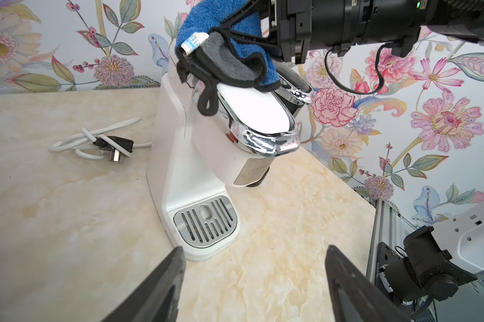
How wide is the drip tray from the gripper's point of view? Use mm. Looks like 95 mm.
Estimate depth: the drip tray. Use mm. Around 305 mm.
